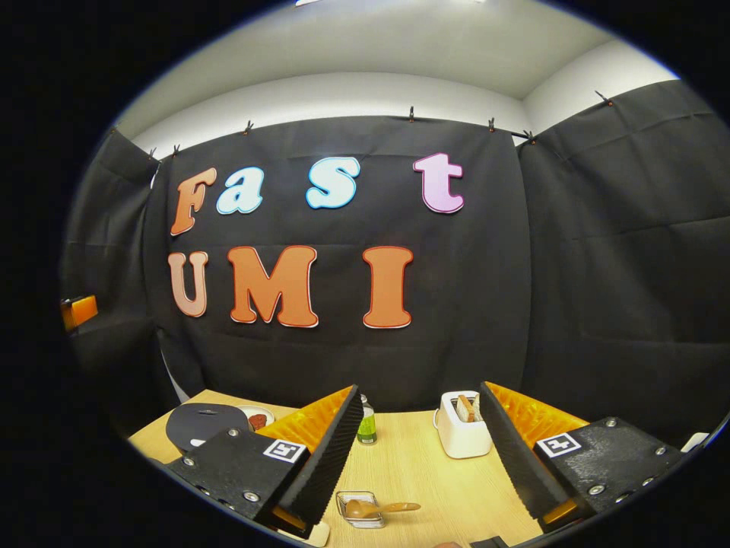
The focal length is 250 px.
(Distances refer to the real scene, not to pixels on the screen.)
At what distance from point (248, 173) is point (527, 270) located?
4.059 feet

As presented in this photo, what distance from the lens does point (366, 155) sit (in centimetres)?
84.2

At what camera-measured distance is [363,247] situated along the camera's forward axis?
0.833m

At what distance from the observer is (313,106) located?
2.960ft

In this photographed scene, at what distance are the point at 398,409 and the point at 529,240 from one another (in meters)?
0.939

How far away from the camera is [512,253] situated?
0.795 m

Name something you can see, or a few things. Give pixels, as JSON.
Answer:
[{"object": "wooden spoon", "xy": [367, 508]}]

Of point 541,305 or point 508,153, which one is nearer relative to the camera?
point 541,305

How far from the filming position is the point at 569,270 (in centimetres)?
59.8

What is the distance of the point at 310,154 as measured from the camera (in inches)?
33.57

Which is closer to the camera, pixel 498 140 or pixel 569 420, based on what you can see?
pixel 569 420

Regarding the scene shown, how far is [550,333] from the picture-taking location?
0.650 m

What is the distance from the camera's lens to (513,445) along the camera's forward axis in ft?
0.207

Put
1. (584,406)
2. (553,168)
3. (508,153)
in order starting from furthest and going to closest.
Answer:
1. (508,153)
2. (553,168)
3. (584,406)

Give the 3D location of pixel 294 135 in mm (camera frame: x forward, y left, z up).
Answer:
(861, 341, 665)

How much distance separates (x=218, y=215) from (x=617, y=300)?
1460mm

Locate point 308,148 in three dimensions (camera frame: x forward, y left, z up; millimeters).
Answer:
(855, 261, 576)

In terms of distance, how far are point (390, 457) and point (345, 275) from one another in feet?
2.205
